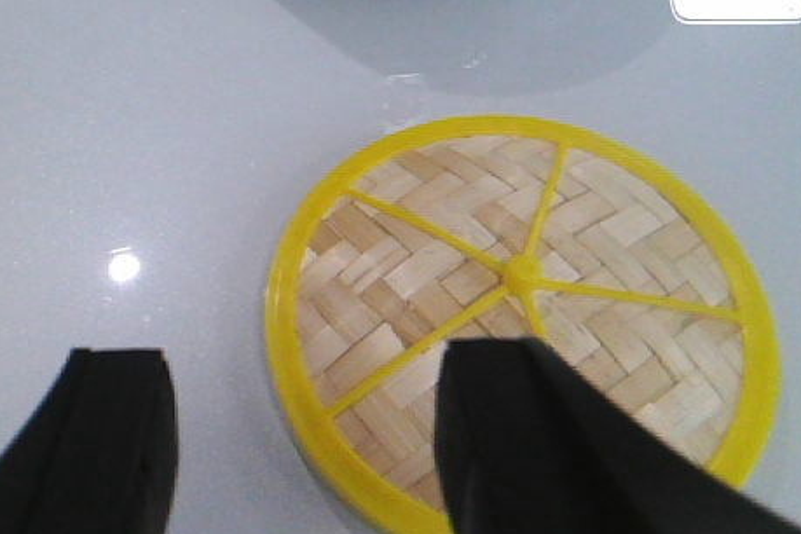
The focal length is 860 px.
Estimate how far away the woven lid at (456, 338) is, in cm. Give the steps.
Real size ≈ 21.7 cm
Endpoints: (279, 387), (745, 259)
Size in pixels = √((745 − 279)² + (387 − 259)²) = 483 px
Distance = focal length × real size ÷ size in pixels = 860 × 21.7 ÷ 483 = 38.6 cm
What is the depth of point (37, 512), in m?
0.08
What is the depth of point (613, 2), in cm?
51.7
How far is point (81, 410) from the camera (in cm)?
9.0
